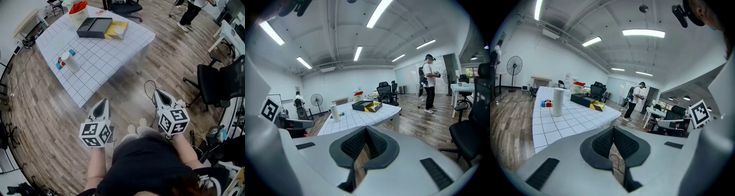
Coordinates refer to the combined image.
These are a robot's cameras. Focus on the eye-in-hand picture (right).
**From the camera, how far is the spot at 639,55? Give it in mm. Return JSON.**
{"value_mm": 3151}

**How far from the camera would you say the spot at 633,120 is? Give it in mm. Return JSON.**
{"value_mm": 2453}

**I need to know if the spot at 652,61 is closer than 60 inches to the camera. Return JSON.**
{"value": false}

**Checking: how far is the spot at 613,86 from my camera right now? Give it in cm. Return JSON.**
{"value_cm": 584.2}

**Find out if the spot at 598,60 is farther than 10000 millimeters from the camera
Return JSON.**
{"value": false}

